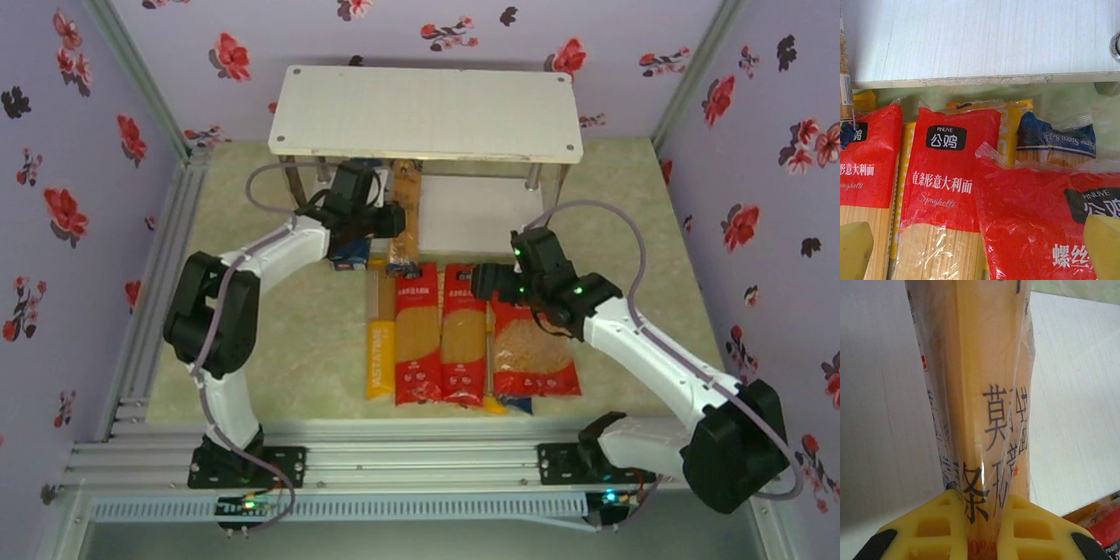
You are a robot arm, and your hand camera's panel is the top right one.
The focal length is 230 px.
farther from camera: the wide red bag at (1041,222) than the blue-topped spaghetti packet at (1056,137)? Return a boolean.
false

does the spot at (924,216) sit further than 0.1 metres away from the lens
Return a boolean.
true

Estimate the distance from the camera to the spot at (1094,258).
0.088 metres

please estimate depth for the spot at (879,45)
0.229 metres

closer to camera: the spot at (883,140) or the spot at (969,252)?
the spot at (969,252)

